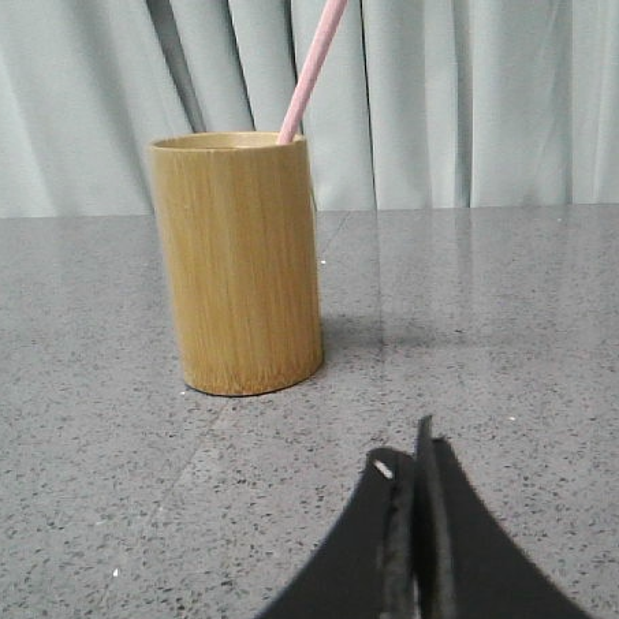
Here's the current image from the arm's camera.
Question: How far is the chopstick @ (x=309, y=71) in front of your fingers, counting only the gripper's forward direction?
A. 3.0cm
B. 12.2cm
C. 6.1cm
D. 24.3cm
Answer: D

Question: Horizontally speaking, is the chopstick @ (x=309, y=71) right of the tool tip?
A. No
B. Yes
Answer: A

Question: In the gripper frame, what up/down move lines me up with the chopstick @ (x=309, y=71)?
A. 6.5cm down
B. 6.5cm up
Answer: B

